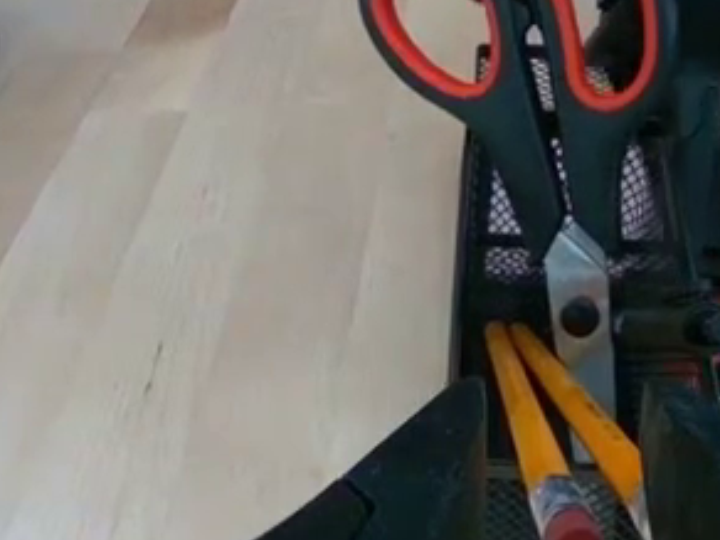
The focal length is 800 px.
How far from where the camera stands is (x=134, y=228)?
1.108 feet

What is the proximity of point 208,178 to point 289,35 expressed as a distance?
0.11m

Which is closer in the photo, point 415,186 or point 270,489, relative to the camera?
point 270,489

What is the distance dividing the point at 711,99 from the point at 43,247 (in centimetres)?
25.5

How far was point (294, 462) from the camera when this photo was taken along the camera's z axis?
260 millimetres

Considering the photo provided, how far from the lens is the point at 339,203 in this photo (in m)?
0.34

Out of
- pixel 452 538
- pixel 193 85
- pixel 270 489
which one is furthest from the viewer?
pixel 193 85

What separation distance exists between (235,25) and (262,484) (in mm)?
266

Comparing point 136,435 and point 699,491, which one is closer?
point 699,491

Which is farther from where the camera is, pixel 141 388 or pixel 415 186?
pixel 415 186

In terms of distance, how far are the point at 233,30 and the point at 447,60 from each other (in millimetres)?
115

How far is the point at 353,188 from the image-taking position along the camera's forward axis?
34.3cm

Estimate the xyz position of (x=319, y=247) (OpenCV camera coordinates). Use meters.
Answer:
(-0.015, -0.009, 0.323)

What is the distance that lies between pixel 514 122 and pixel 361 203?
0.17m

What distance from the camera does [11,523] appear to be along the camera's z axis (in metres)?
0.26

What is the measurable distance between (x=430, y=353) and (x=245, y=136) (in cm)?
14.6

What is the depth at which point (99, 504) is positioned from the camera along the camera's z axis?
25.7 centimetres

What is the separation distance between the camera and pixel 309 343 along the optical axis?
29.1 centimetres

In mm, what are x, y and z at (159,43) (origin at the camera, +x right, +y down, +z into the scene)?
(-101, -116, 428)

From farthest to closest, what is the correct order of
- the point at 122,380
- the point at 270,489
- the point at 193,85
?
1. the point at 193,85
2. the point at 122,380
3. the point at 270,489

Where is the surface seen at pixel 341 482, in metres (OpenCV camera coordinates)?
(-0.002, 0.020, 0.077)

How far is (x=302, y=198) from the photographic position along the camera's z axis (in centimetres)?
34.2

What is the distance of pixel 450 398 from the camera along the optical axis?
98 mm
